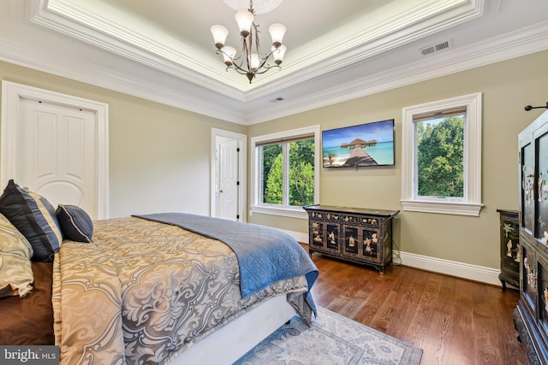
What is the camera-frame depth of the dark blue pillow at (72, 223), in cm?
145.4
